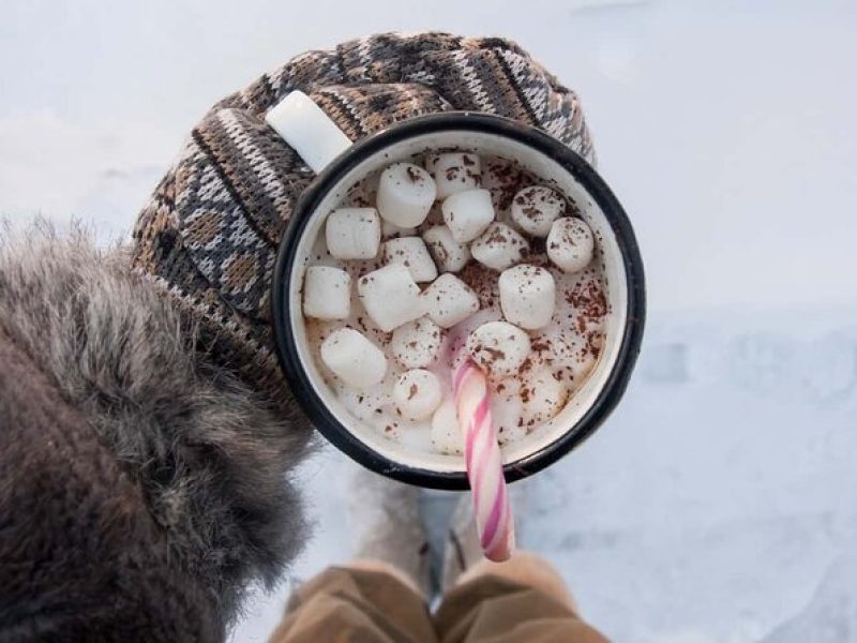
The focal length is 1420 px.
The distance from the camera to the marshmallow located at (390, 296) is 33.9 cm.
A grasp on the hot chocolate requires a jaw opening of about 7.3 cm.
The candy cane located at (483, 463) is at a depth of 32.2 cm.
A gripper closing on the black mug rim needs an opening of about 8.6 cm.
